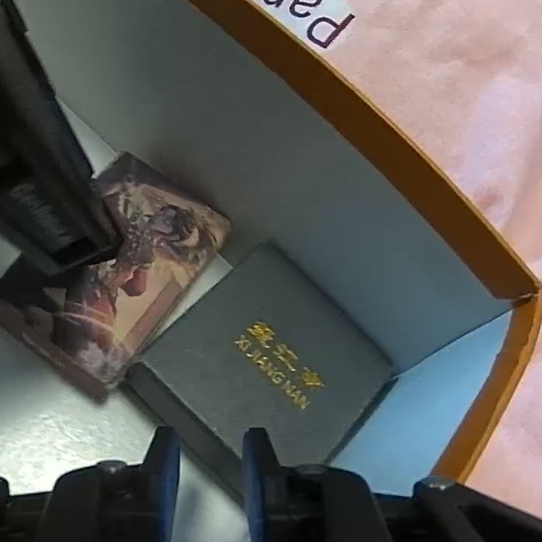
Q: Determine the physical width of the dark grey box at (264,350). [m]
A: 0.079 metres
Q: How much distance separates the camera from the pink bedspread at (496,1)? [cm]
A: 24.8 centimetres
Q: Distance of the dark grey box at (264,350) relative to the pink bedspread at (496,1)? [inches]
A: 8.7 inches
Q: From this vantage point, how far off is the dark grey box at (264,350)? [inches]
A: 8.3 inches
